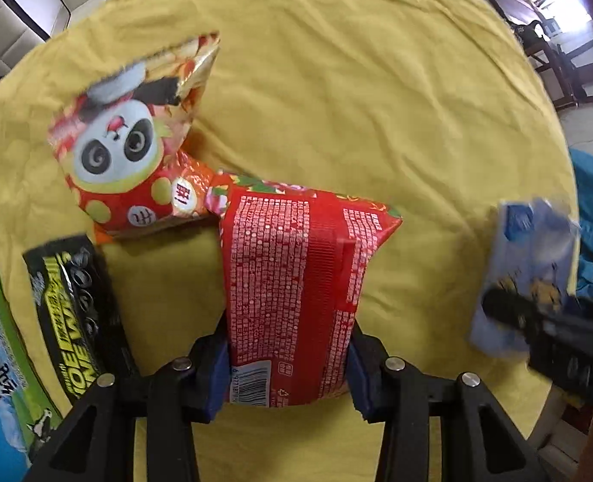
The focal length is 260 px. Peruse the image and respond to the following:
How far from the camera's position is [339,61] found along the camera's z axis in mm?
129

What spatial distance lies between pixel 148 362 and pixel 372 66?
0.222 meters

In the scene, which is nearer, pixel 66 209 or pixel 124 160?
pixel 124 160

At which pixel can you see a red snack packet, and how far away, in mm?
[292,275], 81 mm

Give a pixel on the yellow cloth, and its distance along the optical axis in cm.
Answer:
[370,82], 13.2 cm

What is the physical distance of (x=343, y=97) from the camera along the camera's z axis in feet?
0.431

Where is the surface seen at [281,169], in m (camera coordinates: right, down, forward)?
(-0.007, -0.036, 0.130)

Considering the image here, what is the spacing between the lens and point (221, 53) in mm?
119

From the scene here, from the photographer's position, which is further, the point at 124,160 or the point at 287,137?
the point at 287,137

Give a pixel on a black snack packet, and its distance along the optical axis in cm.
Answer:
(74, 296), 9.7 cm

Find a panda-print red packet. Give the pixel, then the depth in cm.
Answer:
[125, 146], 7.4 cm

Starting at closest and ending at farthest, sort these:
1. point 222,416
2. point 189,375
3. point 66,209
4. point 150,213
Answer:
point 189,375 → point 150,213 → point 66,209 → point 222,416

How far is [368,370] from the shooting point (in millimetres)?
74

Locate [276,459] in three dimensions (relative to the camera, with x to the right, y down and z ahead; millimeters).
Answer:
(-13, 164, 146)

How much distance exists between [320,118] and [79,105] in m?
0.115

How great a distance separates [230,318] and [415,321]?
11.7cm

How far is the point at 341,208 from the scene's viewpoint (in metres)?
0.089

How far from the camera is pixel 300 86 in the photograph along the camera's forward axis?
0.127 meters

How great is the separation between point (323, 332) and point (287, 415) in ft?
0.321

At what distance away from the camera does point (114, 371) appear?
10.5 centimetres

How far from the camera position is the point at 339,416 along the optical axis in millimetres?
147
